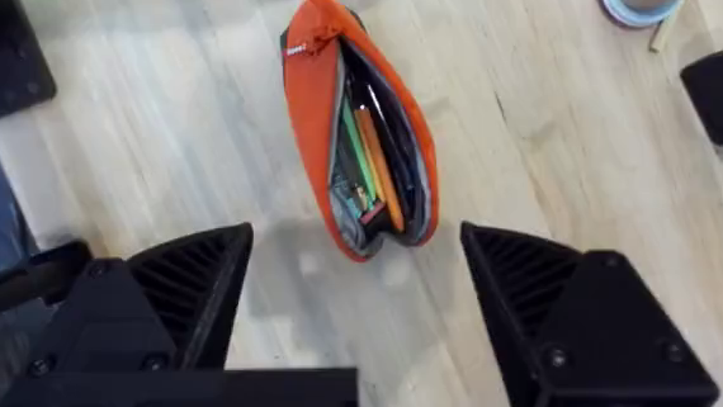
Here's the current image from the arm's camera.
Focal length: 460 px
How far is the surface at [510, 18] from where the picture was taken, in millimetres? It's about 450 millimetres away.
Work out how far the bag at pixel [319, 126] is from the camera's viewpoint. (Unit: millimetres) The camera is 349 millimetres from the bag at pixel [319, 126].
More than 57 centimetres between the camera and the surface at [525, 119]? no
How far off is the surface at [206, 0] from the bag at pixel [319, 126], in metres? Somewhere around 0.184 metres.
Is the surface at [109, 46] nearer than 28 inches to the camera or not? yes
